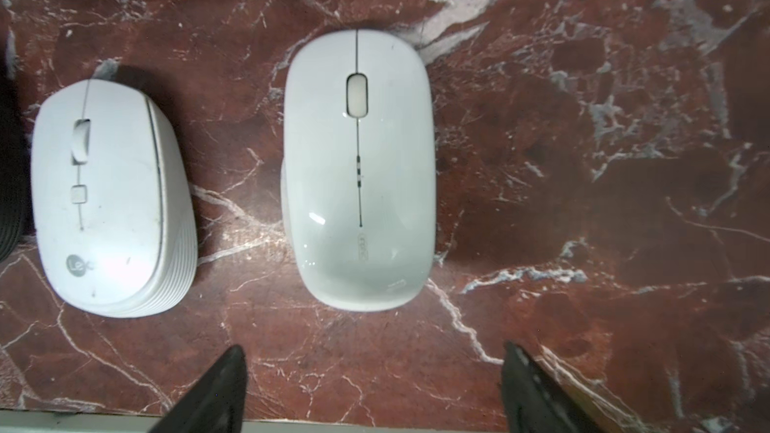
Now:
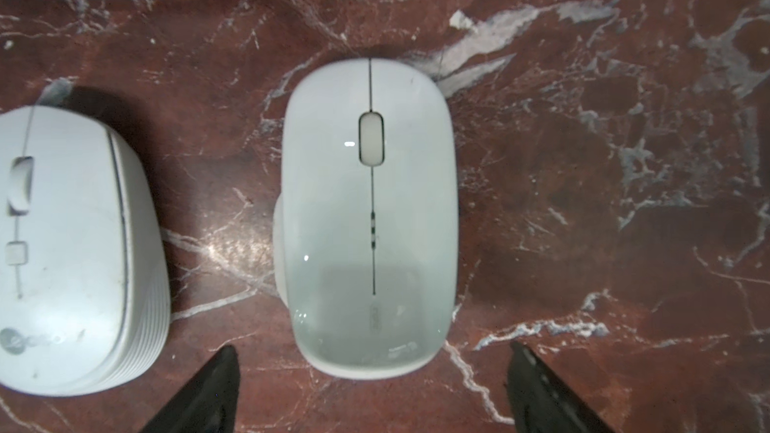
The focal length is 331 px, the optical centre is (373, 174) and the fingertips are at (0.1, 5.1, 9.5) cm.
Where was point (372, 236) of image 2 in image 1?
[358, 176]
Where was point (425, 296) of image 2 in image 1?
[407, 233]
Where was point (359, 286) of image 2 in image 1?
[349, 221]
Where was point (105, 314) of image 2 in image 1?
[146, 246]
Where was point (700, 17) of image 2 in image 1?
out of view
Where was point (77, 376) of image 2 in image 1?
[125, 296]
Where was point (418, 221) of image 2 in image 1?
[396, 164]
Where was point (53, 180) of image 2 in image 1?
[105, 137]
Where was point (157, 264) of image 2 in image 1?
[186, 212]
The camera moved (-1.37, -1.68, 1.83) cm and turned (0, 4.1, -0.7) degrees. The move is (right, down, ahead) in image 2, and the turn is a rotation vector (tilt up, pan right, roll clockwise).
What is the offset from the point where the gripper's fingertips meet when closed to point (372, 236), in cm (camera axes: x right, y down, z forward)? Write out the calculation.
In image 1: (358, 176)
Lens distortion: small
Corrected for the turn = (358, 176) rotated by (0, -4.1, 0.7) degrees = (334, 176)
Parallax in y = 176 - 236 = -60 px
Pixels from centre = 176 - 174 = 2 px
Depth = (focal length × move down - pixels from centre × move ahead) / parallax = (331 × (-1.68) - 2 × 1.83) / (-60) = (-556.08 - 3.66) / (-60) = -559.74 / (-60) = 9.3 cm
Right of the camera = (x - centre x) × depth / focal length = (372 - 373) × 9.3 / 331 = 0.0 cm
Down from the camera = (y - centre y) × depth / focal length = (236 - 174) × 9.3 / 331 = 1.7 cm
From the fingertips = (right, down, depth) - fingertips = (0.0, 1.7, 9.3) - (0.1, 5.1, 9.5) = (-0.1, -3.4, -0.2) cm
Would the fingertips close on that exact spot? no
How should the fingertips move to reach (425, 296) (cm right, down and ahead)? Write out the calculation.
In image 1: (407, 233)
Lens distortion: small
Corrected for the turn = (407, 233) rotated by (0, -4.1, 0.7) degrees = (382, 233)
Parallax in y = 233 - 296 = -63 px
Pixels from centre = 233 - 174 = 59 px
Depth = (focal length × move down - pixels from centre × move ahead) / parallax = (331 × (-1.68) - 59 × 1.83) / (-63) = (-556.08 - 107.97) / (-63) = -664.05 / (-63) = 10.5 cm
Right of the camera ≈ 1.6 cm
Down from the camera ≈ 3.6 cm
From the fingertips = (right, down, depth) - fingertips = (1.6, 3.6, 10.5) - (0.1, 5.1, 9.5) = (1.5, -1.5, 1.0) cm
Would the fingertips close on that exact spot? no
